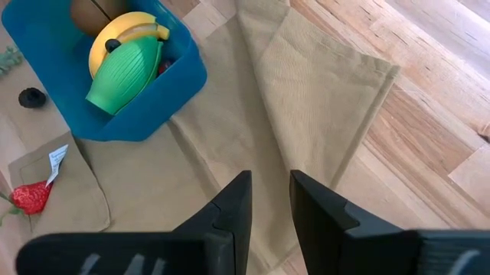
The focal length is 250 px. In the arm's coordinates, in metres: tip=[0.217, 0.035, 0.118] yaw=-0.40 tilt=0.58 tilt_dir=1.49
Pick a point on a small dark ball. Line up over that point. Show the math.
Small dark ball: pixel (31, 96)
Spot straight below the gripper: (288, 183)
Error right in the image ≈ -0.288 m
Error up in the image ≈ 0.096 m
Image right, in the arm's axes = (cos(yaw), sin(yaw)) = (cos(-0.40), sin(-0.40)) = (0.921, -0.389)
Image up, in the arm's axes = (-sin(yaw), cos(yaw)) = (0.389, 0.921)
Move = error right × image right + error up × image up = -0.288 × (0.921, -0.389) + 0.096 × (0.389, 0.921) = (-0.228, 0.200) m
Target = tip + move = (0.217, 0.035) + (-0.228, 0.200) = (-0.011, 0.235) m
Length of the move = √((-0.228)² + 0.200²) = 0.303 m
Lined up before moving (within 0.02 m)? 0.303 ≥ 0.02, so no
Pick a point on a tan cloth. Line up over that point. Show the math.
Tan cloth: pixel (278, 115)
Spot straight below the gripper: (288, 183)
Error right in the image ≈ -0.008 m
Error up in the image ≈ 0.062 m
Image right, in the arm's axes = (cos(yaw), sin(yaw)) = (cos(-0.40), sin(-0.40)) = (0.921, -0.389)
Image up, in the arm's axes = (-sin(yaw), cos(yaw)) = (0.389, 0.921)
Move = error right × image right + error up × image up = -0.008 × (0.921, -0.389) + 0.062 × (0.389, 0.921) = (0.017, 0.060) m
Target = tip + move = (0.217, 0.035) + (0.017, 0.060) = (0.234, 0.095) m
Length of the move = √(0.017² + 0.060²) = 0.062 m
Lined up before moving (within 0.02 m)? 0.062 ≥ 0.02, so no
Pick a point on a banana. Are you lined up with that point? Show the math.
Banana: pixel (135, 25)
Spot straight below the gripper: (288, 183)
Error right in the image ≈ -0.153 m
Error up in the image ≈ 0.161 m
Image right, in the arm's axes = (cos(yaw), sin(yaw)) = (cos(-0.40), sin(-0.40)) = (0.921, -0.389)
Image up, in the arm's axes = (-sin(yaw), cos(yaw)) = (0.389, 0.921)
Move = error right × image right + error up × image up = -0.153 × (0.921, -0.389) + 0.161 × (0.389, 0.921) = (-0.078, 0.208) m
Target = tip + move = (0.217, 0.035) + (-0.078, 0.208) = (0.139, 0.243) m
Length of the move = √((-0.078)² + 0.208²) = 0.222 m
Lined up (within 0.02 m)? 0.222 ≥ 0.02, so no
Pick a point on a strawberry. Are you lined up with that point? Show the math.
Strawberry: pixel (29, 195)
Spot straight below the gripper: (288, 183)
Error right in the image ≈ -0.259 m
Error up in the image ≈ -0.015 m
Image right, in the arm's axes = (cos(yaw), sin(yaw)) = (cos(-0.40), sin(-0.40)) = (0.921, -0.389)
Image up, in the arm's axes = (-sin(yaw), cos(yaw)) = (0.389, 0.921)
Move = error right × image right + error up × image up = -0.259 × (0.921, -0.389) + (-0.015) × (0.389, 0.921) = (-0.244, 0.087) m
Target = tip + move = (0.217, 0.035) + (-0.244, 0.087) = (-0.027, 0.122) m
Length of the move = √((-0.244)² + 0.087²) = 0.259 m
Lined up (within 0.02 m)? 0.259 ≥ 0.02, so no
